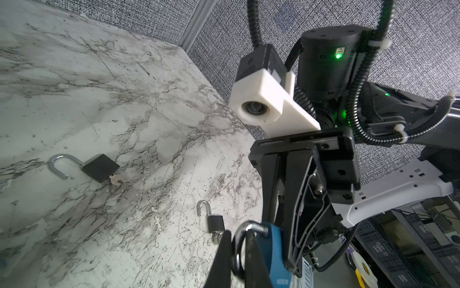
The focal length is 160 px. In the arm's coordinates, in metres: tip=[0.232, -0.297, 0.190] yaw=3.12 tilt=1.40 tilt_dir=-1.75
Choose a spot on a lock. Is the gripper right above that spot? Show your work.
Lock: pixel (216, 228)
Going straight down, the gripper lands at: (235, 241)
Offset right in the picture ≈ 0.109 m (measured in the arm's xy plane; from this camera angle, the point appears left of the landing spot)
Offset up in the picture ≈ 0.102 m
Picture right, in the arm's axes = (cos(yaw), sin(yaw)) = (cos(3.12), sin(3.12)) = (-1.000, 0.022)
Picture up, in the arm's axes = (-sin(yaw), cos(yaw)) = (-0.022, -1.000)
Move = offset right × picture right + offset up × picture up = 0.109 × (-1.000, 0.022) + 0.102 × (-0.022, -1.000) = (-0.111, -0.100) m
New position = tip + move = (0.232, -0.297) + (-0.111, -0.100) = (0.121, -0.397) m
Distance to move = √((-0.111)² + (-0.100)²) = 0.149 m
Lined up (within 0.02 m)? 0.149 ≥ 0.02, so no
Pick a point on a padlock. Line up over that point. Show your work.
Padlock: pixel (101, 168)
Going straight down, the gripper lands at: (235, 241)
Offset right in the picture ≈ -0.097 m
Offset up in the picture ≈ 0.120 m
Picture right, in the arm's axes = (cos(yaw), sin(yaw)) = (cos(3.12), sin(3.12)) = (-1.000, 0.022)
Picture up, in the arm's axes = (-sin(yaw), cos(yaw)) = (-0.022, -1.000)
Move = offset right × picture right + offset up × picture up = -0.097 × (-1.000, 0.022) + 0.120 × (-0.022, -1.000) = (0.094, -0.122) m
New position = tip + move = (0.232, -0.297) + (0.094, -0.122) = (0.326, -0.419) m
Distance to move = √(0.094² + (-0.122)²) = 0.154 m
Already lined up (within 0.02 m)? 0.154 ≥ 0.02, so no
